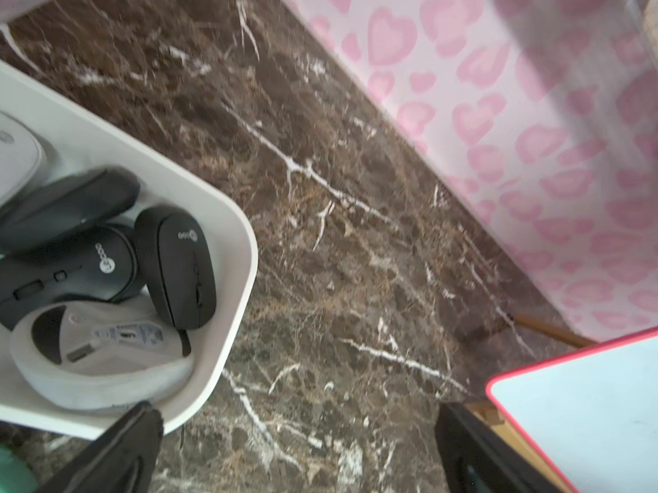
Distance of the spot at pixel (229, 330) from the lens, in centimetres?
20.6 cm
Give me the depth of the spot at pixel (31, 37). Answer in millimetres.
228 mm
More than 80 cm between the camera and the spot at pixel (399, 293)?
no
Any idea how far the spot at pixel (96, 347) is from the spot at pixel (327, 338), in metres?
0.217 m
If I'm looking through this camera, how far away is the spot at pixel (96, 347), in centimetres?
16.4 cm
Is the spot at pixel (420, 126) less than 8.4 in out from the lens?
no
